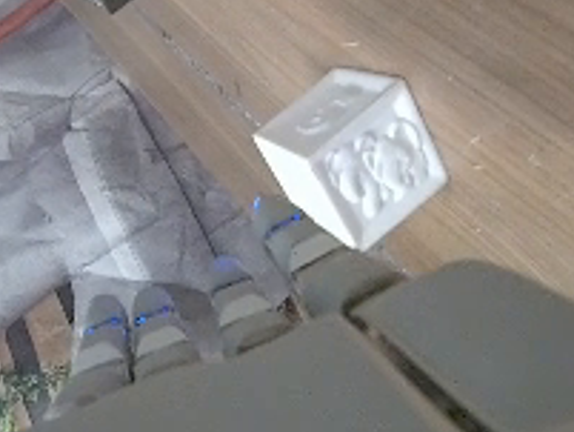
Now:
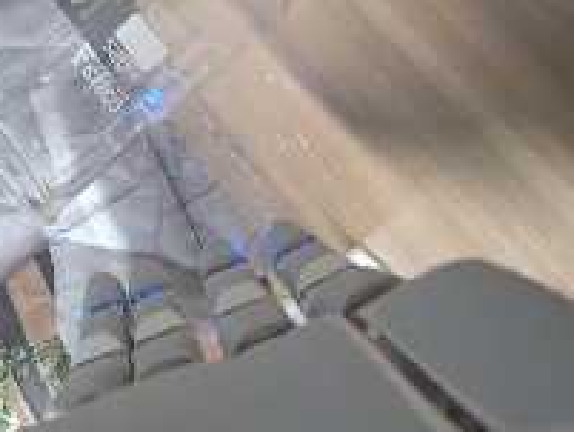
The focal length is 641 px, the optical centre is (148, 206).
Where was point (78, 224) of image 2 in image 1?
[100, 257]
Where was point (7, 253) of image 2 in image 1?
[29, 287]
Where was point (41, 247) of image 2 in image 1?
[63, 281]
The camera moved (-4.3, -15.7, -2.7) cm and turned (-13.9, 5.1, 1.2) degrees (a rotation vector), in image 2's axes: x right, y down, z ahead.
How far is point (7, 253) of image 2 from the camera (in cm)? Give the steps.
Match in image 1: (29, 287)
Lens distortion: small, but non-square pixels can throw off triangulation
Depth by eye ≈ 84.3 cm
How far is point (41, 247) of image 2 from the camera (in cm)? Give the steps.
Match in image 1: (63, 281)
Lens distortion: small, but non-square pixels can throw off triangulation
Depth by eye ≈ 83.9 cm
